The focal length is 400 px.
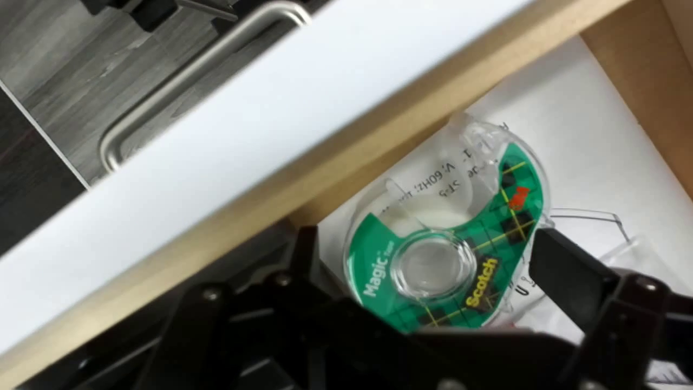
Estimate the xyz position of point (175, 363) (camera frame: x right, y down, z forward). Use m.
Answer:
(-0.037, 0.035, 0.083)

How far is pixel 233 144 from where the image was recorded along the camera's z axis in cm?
7.6

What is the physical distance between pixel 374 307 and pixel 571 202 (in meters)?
0.098

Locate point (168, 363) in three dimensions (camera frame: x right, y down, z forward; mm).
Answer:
(-38, 35, 83)

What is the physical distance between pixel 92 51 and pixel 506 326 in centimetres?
95.9

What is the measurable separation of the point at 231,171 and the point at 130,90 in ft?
3.005

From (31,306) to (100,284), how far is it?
2.0 cm

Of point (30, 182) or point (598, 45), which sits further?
point (30, 182)

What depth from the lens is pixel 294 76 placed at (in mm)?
71

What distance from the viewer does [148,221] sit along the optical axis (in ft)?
0.273

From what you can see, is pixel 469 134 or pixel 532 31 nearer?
pixel 532 31

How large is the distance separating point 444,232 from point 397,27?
10.2 cm

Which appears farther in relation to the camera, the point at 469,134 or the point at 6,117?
the point at 6,117

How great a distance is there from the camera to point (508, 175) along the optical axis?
0.147 metres

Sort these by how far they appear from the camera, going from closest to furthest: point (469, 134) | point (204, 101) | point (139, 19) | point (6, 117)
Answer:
point (204, 101)
point (469, 134)
point (139, 19)
point (6, 117)

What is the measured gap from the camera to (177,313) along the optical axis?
0.326ft

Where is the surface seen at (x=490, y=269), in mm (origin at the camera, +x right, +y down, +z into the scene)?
(56, 29, 158)

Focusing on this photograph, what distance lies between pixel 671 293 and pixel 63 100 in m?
1.071

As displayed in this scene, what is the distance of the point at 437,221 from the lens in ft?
0.514

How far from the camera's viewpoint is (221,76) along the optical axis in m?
0.822

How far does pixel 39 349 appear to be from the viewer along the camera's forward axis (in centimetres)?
12.5

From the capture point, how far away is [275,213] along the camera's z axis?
0.104m

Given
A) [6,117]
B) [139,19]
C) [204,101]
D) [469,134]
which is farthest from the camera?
[6,117]
